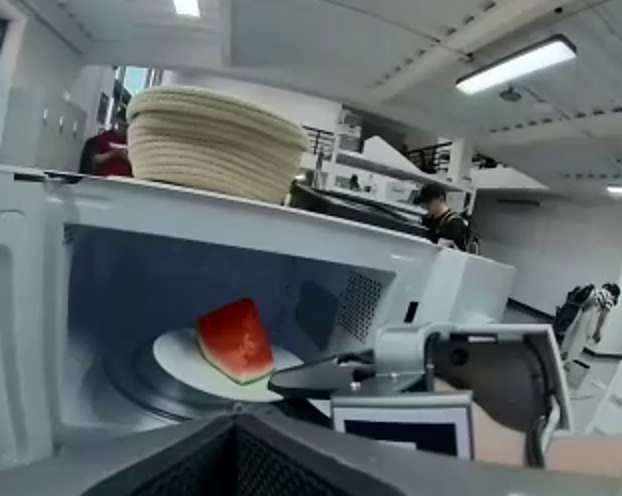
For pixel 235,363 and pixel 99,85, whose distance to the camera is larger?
pixel 99,85
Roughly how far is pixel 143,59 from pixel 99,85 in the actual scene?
1.01 meters
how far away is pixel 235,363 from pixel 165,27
3.98 meters
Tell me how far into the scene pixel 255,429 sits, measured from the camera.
0.09 meters
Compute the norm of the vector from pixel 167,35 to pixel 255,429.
4.24 meters
